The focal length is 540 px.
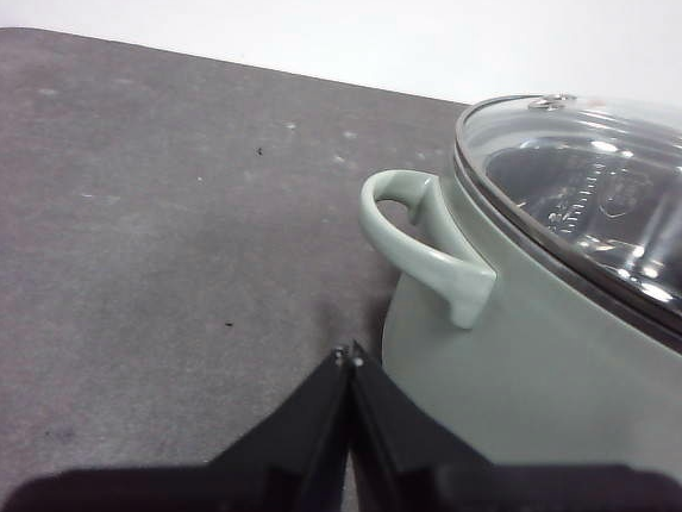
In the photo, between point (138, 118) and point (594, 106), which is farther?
point (138, 118)

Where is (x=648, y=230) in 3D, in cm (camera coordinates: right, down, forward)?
(18.4, -1.5, 32.3)

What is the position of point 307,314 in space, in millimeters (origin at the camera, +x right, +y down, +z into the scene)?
(-20, 36, 328)

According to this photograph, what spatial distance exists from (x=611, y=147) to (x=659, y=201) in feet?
0.157

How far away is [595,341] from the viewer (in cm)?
15.6

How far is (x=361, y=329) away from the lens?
0.327m

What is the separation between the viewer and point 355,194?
0.476 m

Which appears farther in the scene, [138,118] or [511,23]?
[511,23]

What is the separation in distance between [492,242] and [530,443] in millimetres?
71

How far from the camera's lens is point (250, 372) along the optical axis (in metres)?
0.283

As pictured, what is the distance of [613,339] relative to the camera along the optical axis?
152 mm

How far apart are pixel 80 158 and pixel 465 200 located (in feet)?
1.155

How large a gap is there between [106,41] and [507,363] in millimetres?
698

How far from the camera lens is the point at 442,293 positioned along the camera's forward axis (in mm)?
187

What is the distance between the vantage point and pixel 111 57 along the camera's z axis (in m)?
0.648

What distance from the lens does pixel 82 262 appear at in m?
0.330

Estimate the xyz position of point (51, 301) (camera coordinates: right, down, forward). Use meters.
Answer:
(-0.157, 0.025, 0.298)

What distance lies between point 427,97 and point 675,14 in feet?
1.183

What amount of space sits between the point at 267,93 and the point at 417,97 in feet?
0.745

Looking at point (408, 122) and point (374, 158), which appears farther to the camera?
point (408, 122)

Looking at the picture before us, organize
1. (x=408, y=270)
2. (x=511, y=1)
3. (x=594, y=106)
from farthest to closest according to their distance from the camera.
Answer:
(x=511, y=1), (x=594, y=106), (x=408, y=270)

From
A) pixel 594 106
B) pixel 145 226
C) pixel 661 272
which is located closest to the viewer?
pixel 594 106

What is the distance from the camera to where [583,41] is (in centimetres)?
76.3
